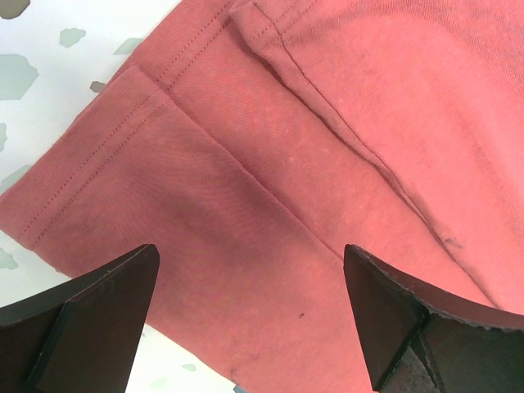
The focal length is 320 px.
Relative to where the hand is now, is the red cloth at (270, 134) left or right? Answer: Right
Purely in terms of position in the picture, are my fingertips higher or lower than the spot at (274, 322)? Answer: Higher
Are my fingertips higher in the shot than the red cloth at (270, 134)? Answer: No
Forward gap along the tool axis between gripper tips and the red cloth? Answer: 5.5 cm
